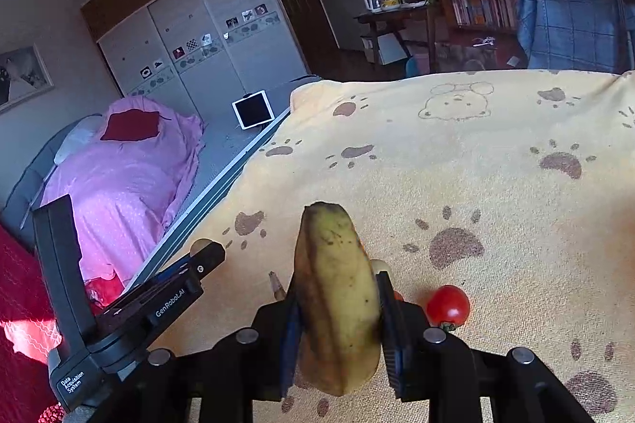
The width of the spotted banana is 0.03 m.
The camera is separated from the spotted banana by 0.09 m.
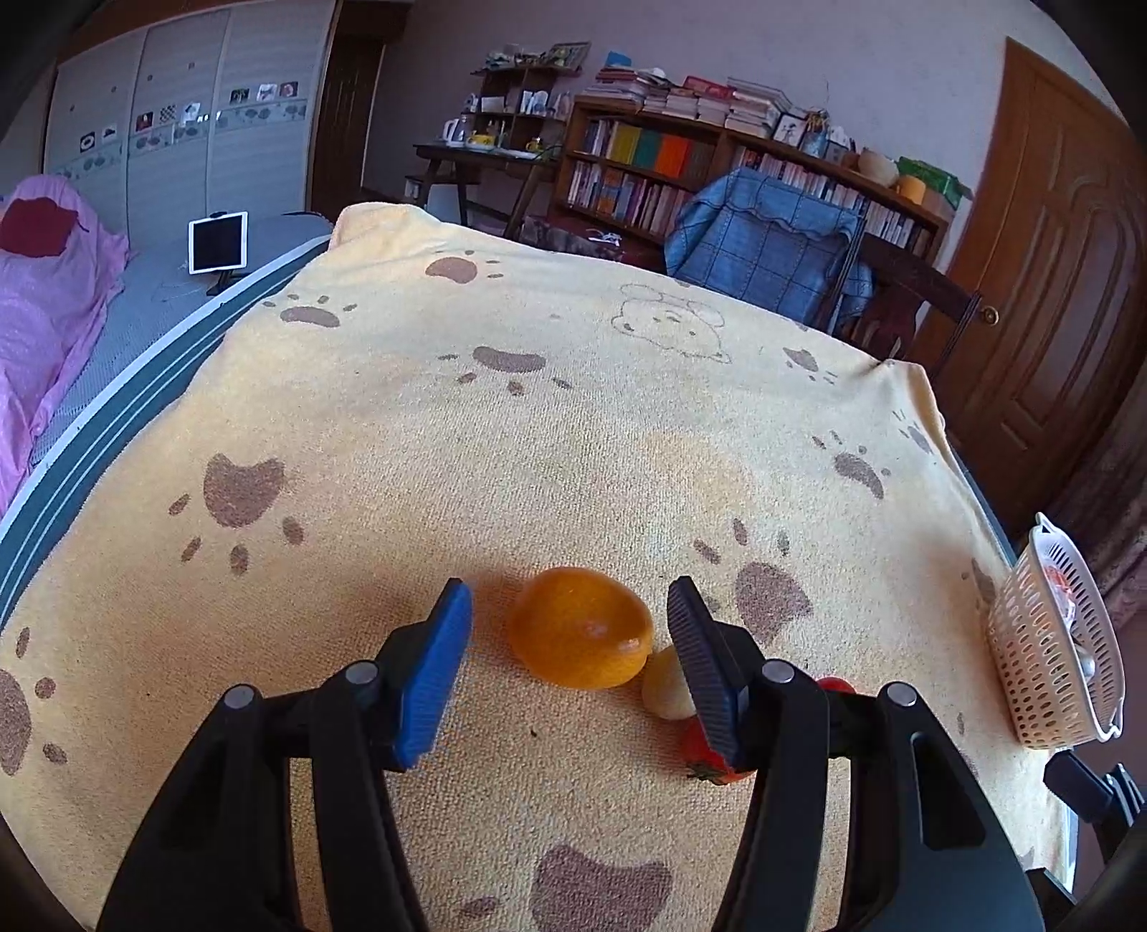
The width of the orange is 0.04 m.
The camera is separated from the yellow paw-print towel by 0.20 m.
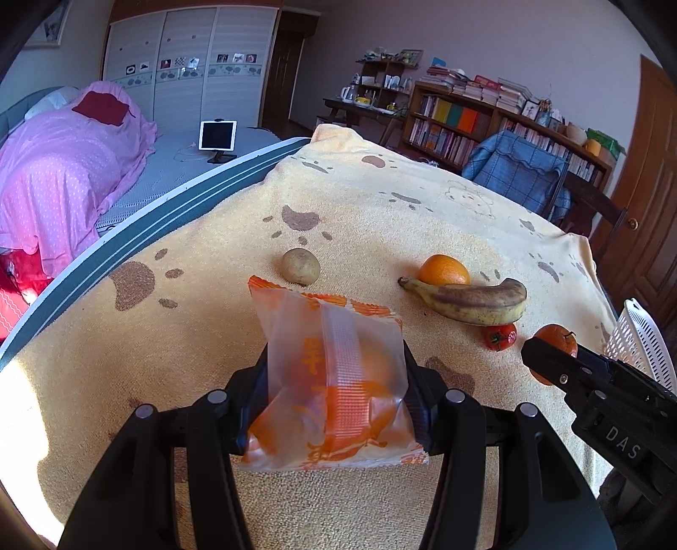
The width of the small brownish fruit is 0.03 m.
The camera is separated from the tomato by 0.17 m.
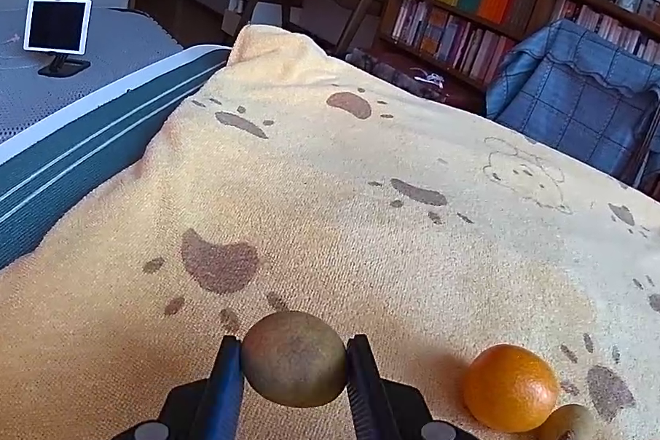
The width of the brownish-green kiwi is 0.03 m.
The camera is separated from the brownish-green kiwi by 0.11 m.
